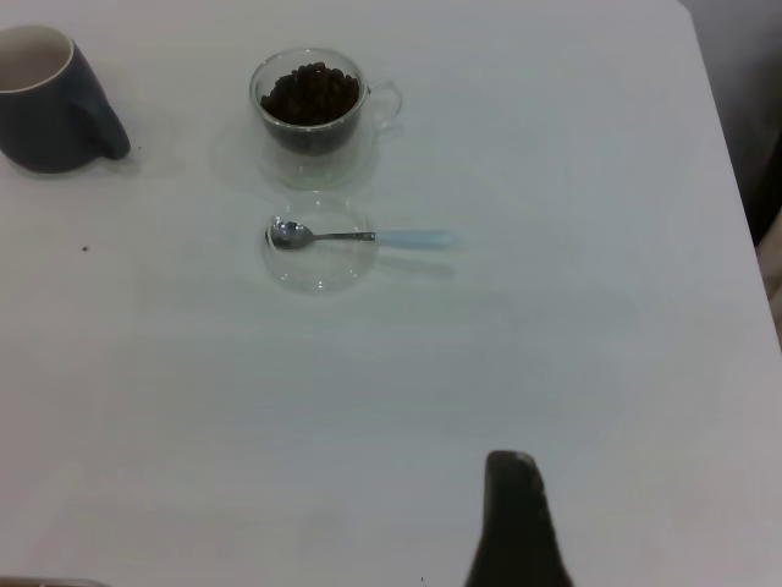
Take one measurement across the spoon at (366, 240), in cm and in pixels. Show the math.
Actual span ≈ 13.7 cm
Endpoints: (266, 231), (444, 247)
Span in pixels = √((444 − 266)² + (247 − 231)²) = 179 px
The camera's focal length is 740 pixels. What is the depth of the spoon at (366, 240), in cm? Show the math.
Depth = focal length × actual span ÷ span in pixels = 740 × 13.7 ÷ 179 = 56.6 cm
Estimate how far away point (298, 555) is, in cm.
45.3
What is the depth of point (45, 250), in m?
0.571
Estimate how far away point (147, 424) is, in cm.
49.7
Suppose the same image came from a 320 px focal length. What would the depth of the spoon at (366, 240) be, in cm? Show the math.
Depth = focal length × actual span ÷ span in pixels = 320 × 13.7 ÷ 179 = 24.5 cm
